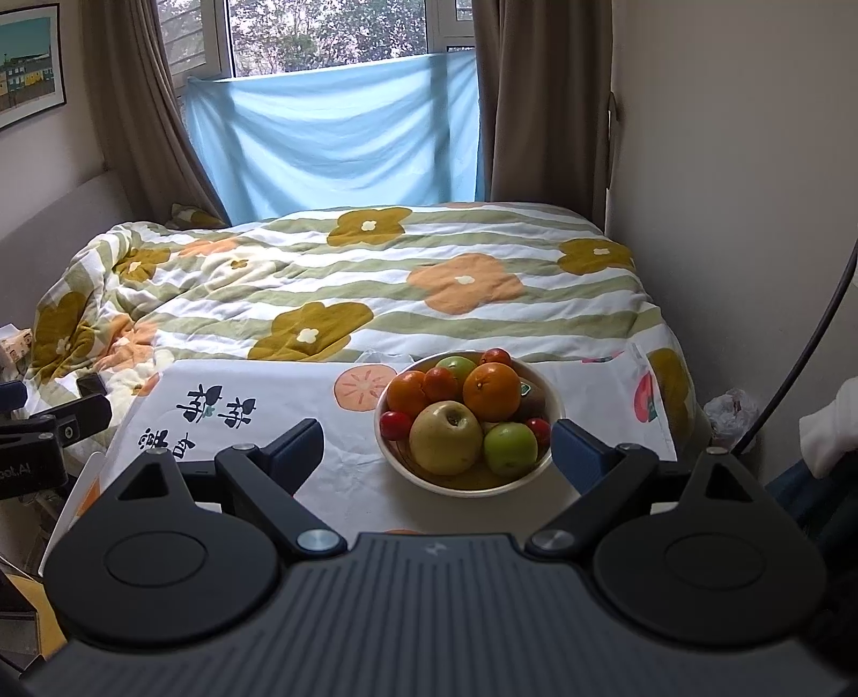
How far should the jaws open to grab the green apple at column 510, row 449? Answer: 2.1 inches
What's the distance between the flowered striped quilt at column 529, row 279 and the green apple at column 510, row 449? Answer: 29.0 inches
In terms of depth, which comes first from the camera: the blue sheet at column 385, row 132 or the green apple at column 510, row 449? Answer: the green apple
